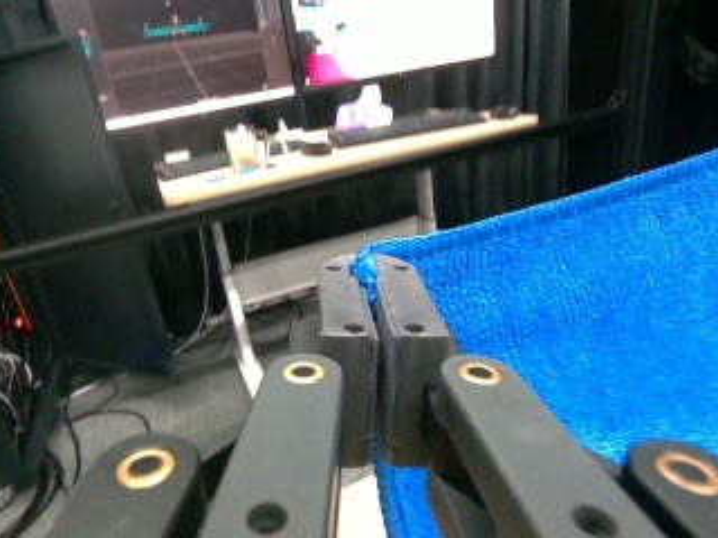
* **camera depth of pixel [146, 200]:** 1.70 meters.
* **which nearer pixel [308, 84] vs pixel [151, 99]:** Pixel [151, 99].
* **pixel [481, 314] vs pixel [54, 283] closest:** Pixel [481, 314].
